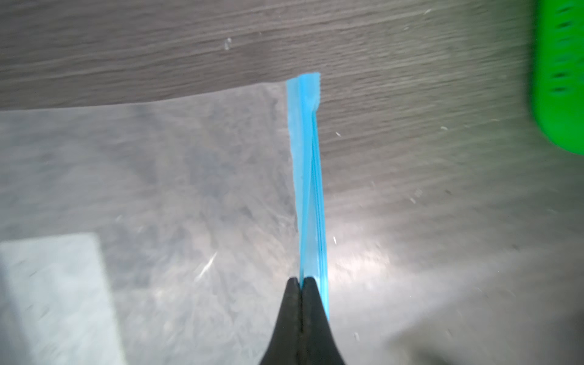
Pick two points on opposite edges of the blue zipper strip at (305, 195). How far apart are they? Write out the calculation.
Real size ≈ 1.6 cm
Endpoints: (295, 196), (322, 195)
Size in the image = √((322 - 295)² + (196 - 195)²) = 27 px
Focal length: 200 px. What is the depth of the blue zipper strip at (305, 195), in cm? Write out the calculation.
Depth = focal length · real size / size in the image = 200 · 1.6 / 27 = 11.9 cm
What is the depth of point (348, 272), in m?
0.13
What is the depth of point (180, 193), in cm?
11.3
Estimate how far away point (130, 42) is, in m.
0.10
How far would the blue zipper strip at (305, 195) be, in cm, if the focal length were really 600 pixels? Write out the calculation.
Depth = focal length · real size / size in the image = 600 · 1.6 / 27 = 35.6 cm
